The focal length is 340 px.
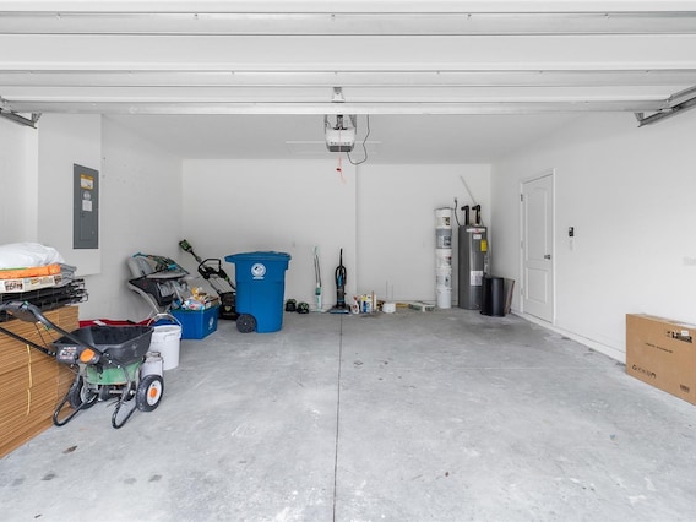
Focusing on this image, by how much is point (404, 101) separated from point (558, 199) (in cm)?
283

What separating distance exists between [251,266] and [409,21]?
3.20 meters

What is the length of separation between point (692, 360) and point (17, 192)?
5.50 metres

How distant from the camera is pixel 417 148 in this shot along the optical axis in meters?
5.17

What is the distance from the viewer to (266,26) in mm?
1585

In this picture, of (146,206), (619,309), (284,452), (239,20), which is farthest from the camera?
(146,206)

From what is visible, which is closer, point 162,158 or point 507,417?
point 507,417

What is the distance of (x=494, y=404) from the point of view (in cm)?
247

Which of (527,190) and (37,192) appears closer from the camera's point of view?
(37,192)

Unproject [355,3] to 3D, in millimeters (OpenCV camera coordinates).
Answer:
(32, -1164, 1521)

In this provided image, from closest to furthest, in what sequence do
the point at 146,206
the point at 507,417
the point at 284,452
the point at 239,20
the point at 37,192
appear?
the point at 239,20
the point at 284,452
the point at 507,417
the point at 37,192
the point at 146,206

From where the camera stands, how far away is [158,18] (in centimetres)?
153

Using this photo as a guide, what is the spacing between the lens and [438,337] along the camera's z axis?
4.22m

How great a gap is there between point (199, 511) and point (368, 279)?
5043 mm

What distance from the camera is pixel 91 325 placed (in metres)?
2.66

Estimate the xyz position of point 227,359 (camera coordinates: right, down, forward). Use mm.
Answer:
(-1219, 990, 3328)

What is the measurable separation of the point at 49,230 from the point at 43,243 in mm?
132

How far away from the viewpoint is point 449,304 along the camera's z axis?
19.9ft

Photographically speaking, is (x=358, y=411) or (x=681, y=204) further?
(x=681, y=204)

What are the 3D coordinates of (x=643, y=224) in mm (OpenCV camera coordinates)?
(2717, -333, 3218)

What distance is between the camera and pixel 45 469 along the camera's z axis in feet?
5.50

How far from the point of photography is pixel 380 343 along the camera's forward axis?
3.95 metres

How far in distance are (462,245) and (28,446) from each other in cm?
582
